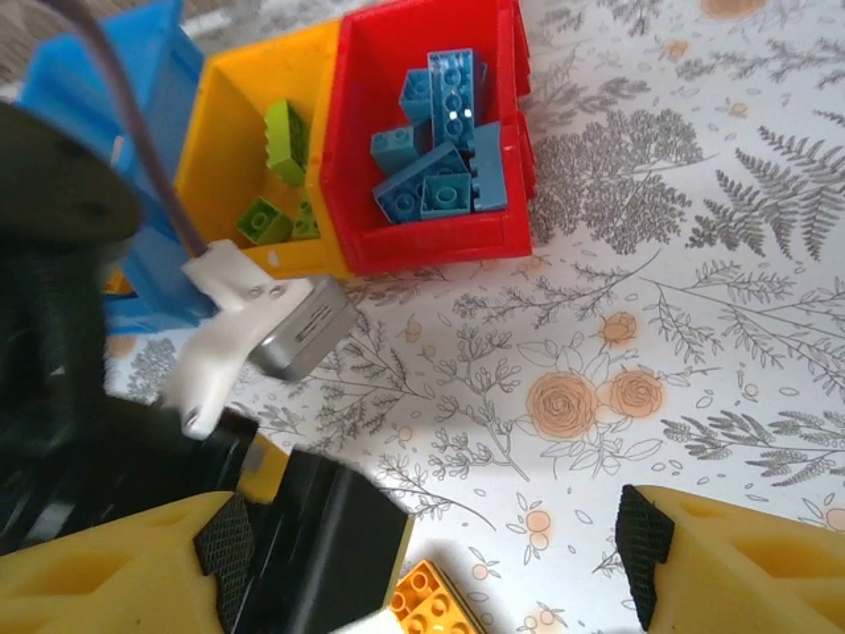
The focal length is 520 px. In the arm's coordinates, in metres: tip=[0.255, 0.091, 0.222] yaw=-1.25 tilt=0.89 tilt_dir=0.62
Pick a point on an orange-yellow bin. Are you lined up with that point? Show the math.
Orange-yellow bin: pixel (221, 177)
Spot straight below the gripper: (566, 525)
Gap right in the picture: about -0.223 m
Gap up in the picture: about 0.253 m
Picture right, in the arm's axes = (cos(yaw), sin(yaw)) = (cos(-1.25), sin(-1.25)) = (0.315, -0.949)
Picture up, in the arm's axes = (-sin(yaw), cos(yaw)) = (0.949, 0.315)
Move = gap right * picture right + gap up * picture up = -0.223 * (0.315, -0.949) + 0.253 * (0.949, 0.315) = (0.170, 0.291) m
Goal = tip + move = (0.255, 0.091) + (0.170, 0.291) = (0.425, 0.382) m
Length of the move = sqrt(0.170^2 + 0.291^2) = 0.337 m
Lined up (within 0.02 m)? 0.337 >= 0.02, so no
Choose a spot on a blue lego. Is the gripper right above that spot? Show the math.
Blue lego: pixel (398, 194)
Spot straight below the gripper: (566, 525)
Gap right in the picture: about -0.083 m
Gap up in the picture: about 0.211 m
Picture right, in the arm's axes = (cos(yaw), sin(yaw)) = (cos(-1.25), sin(-1.25)) = (0.315, -0.949)
Picture up, in the arm's axes = (-sin(yaw), cos(yaw)) = (0.949, 0.315)
Move = gap right * picture right + gap up * picture up = -0.083 * (0.315, -0.949) + 0.211 * (0.949, 0.315) = (0.174, 0.145) m
Goal = tip + move = (0.255, 0.091) + (0.174, 0.145) = (0.429, 0.236) m
Length of the move = sqrt(0.174^2 + 0.145^2) = 0.226 m
Lined up (within 0.02 m)? 0.226 >= 0.02, so no
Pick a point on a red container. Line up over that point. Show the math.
Red container: pixel (388, 38)
Spot straight below the gripper: (566, 525)
Gap right in the picture: about -0.076 m
Gap up in the picture: about 0.323 m
Picture right, in the arm's axes = (cos(yaw), sin(yaw)) = (cos(-1.25), sin(-1.25)) = (0.315, -0.949)
Picture up, in the arm's axes = (-sin(yaw), cos(yaw)) = (0.949, 0.315)
Move = gap right * picture right + gap up * picture up = -0.076 * (0.315, -0.949) + 0.323 * (0.949, 0.315) = (0.283, 0.174) m
Goal = tip + move = (0.255, 0.091) + (0.283, 0.174) = (0.538, 0.265) m
Length of the move = sqrt(0.283^2 + 0.174^2) = 0.332 m
Lined up before moving (within 0.02 m)? 0.332 >= 0.02, so no
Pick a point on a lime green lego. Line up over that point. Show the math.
Lime green lego: pixel (285, 126)
Spot straight below the gripper: (566, 525)
Gap right in the picture: about -0.177 m
Gap up in the picture: about 0.298 m
Picture right, in the arm's axes = (cos(yaw), sin(yaw)) = (cos(-1.25), sin(-1.25)) = (0.315, -0.949)
Picture up, in the arm's axes = (-sin(yaw), cos(yaw)) = (0.949, 0.315)
Move = gap right * picture right + gap up * picture up = -0.177 * (0.315, -0.949) + 0.298 * (0.949, 0.315) = (0.227, 0.262) m
Goal = tip + move = (0.255, 0.091) + (0.227, 0.262) = (0.482, 0.353) m
Length of the move = sqrt(0.227^2 + 0.262^2) = 0.347 m
Lined up before moving (within 0.02 m)? 0.347 >= 0.02, so no
